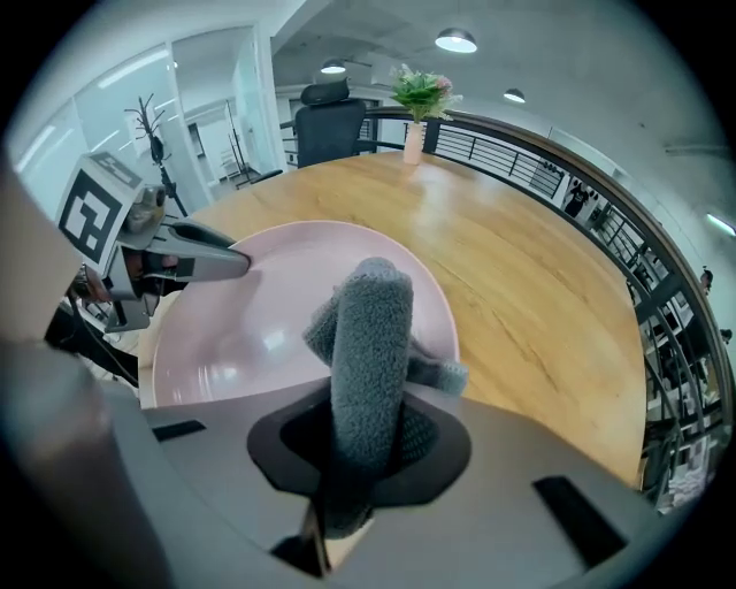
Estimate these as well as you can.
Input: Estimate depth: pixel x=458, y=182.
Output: 0.414 m
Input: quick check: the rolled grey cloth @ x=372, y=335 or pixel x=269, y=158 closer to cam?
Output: the rolled grey cloth @ x=372, y=335
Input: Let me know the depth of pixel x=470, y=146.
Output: 3.570 m
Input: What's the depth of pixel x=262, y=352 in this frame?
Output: 0.137 m
